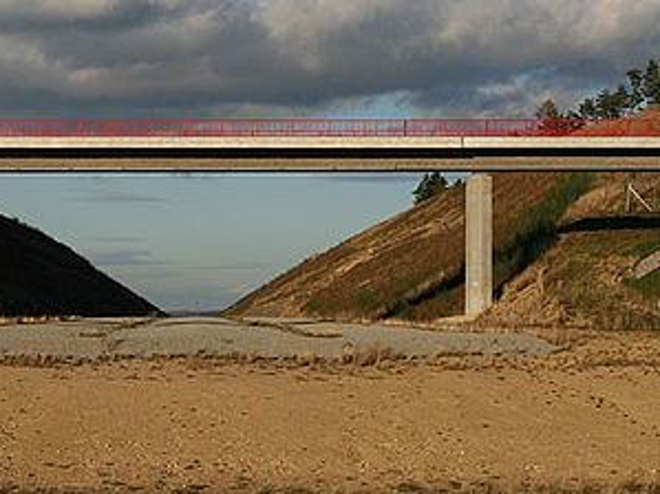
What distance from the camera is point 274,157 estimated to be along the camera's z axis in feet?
253

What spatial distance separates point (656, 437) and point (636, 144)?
40.2 meters

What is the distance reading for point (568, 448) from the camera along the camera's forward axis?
38.4 meters

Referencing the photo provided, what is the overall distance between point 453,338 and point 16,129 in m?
25.3

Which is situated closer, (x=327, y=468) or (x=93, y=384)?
(x=327, y=468)

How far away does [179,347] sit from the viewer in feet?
199

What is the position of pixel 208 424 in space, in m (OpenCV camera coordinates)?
(-3.18, 4.66, 40.07)

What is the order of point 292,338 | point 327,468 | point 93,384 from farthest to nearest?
point 292,338 > point 93,384 > point 327,468

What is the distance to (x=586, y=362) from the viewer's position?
5546cm

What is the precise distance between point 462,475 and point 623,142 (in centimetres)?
4627

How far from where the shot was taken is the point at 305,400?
44.6m

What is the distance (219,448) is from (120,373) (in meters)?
14.2

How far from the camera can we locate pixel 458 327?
70.6 metres

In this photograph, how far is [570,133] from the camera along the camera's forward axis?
79.5 meters

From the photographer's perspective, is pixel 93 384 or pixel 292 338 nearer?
pixel 93 384

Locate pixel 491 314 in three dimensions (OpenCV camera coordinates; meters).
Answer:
(8.31, 3.52, 80.78)

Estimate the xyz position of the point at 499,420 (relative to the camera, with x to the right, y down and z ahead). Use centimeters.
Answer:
(459, 472, 4220)

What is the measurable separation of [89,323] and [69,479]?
134 feet

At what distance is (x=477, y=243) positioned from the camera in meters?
80.5

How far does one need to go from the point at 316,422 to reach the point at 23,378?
11594 millimetres

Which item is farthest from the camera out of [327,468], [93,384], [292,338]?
[292,338]

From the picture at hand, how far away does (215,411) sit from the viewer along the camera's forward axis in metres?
42.1
